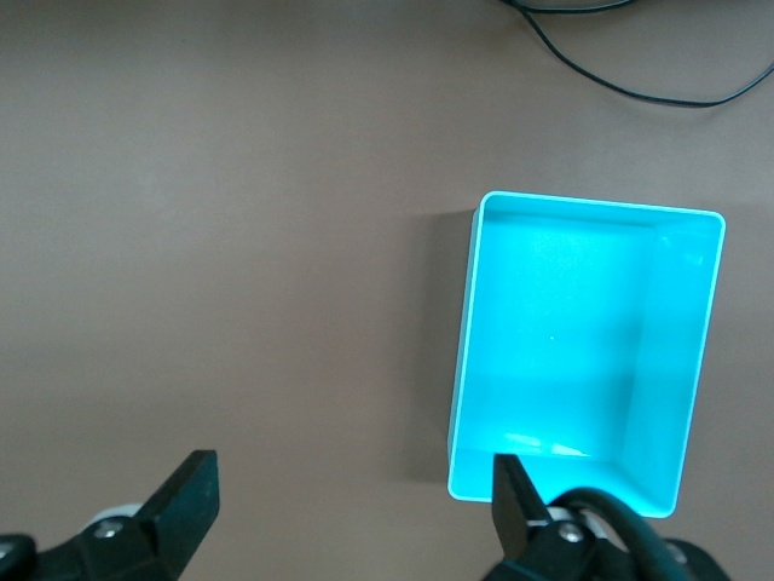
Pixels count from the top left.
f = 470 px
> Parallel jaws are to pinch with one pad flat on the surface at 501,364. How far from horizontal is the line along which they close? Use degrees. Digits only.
89
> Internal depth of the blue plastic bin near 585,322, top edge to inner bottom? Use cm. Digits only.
10
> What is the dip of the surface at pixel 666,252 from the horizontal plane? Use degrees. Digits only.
87
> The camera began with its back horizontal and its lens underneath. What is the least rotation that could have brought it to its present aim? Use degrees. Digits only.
7
